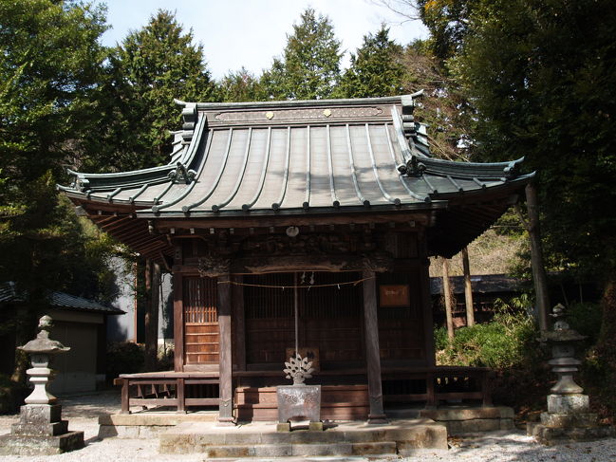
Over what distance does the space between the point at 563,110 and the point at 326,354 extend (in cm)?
718

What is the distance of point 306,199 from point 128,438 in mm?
5651

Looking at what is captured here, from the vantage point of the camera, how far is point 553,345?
381 inches

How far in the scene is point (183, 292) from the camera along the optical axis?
11.0m

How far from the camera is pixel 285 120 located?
512 inches

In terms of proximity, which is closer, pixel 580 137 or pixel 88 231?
pixel 580 137

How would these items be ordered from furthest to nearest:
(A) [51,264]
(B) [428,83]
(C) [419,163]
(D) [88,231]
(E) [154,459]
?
(D) [88,231]
(B) [428,83]
(A) [51,264]
(C) [419,163]
(E) [154,459]

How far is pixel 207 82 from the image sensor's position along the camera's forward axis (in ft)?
82.6

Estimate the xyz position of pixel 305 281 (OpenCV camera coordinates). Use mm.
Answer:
(-56, 989, 10805)

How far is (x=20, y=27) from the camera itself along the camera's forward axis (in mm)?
16148

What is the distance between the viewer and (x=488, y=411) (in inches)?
397

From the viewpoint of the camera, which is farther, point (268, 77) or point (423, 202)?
point (268, 77)

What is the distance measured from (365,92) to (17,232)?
741 inches

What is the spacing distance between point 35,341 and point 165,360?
15503mm

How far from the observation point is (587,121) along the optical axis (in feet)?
37.3

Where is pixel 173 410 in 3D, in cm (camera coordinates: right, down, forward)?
(-280, 373, 1142)

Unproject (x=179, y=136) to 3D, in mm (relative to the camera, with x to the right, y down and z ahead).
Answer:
(-3113, -2306, 13346)

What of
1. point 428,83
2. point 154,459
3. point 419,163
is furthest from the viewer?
point 428,83

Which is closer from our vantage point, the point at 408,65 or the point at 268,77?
the point at 408,65

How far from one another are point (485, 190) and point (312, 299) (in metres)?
3.97

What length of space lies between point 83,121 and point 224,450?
493 inches

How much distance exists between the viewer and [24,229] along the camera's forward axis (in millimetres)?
15304

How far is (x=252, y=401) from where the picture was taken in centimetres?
995
